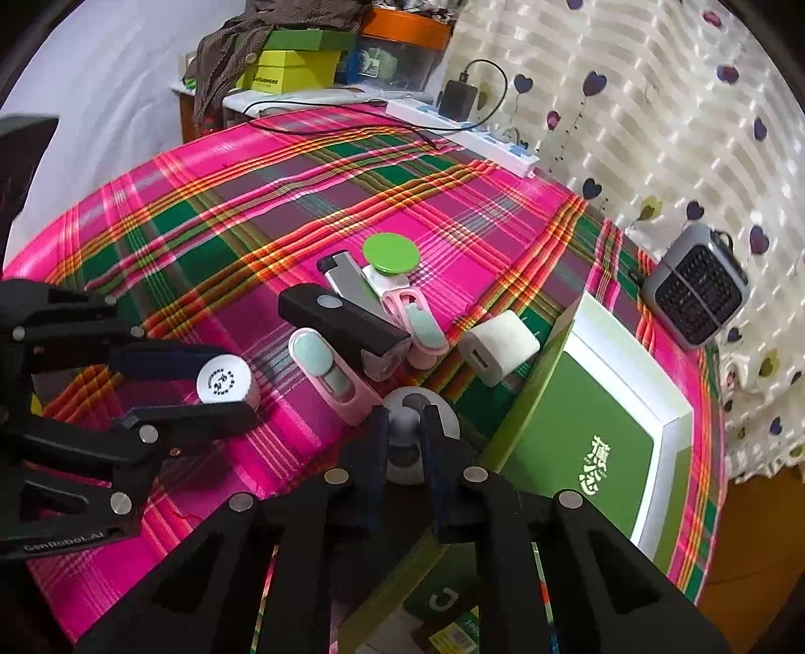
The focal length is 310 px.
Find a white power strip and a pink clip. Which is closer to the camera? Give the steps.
White power strip: pixel (415, 112), depth ≈ 38.9 cm
Pink clip: pixel (398, 301), depth ≈ 16.4 cm
Depths: 16.4 < 38.9
Answer: pink clip
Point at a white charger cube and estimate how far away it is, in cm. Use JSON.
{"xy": [496, 346], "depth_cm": 16.4}
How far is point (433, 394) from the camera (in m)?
0.137
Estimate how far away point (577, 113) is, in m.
0.408
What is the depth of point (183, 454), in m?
0.086
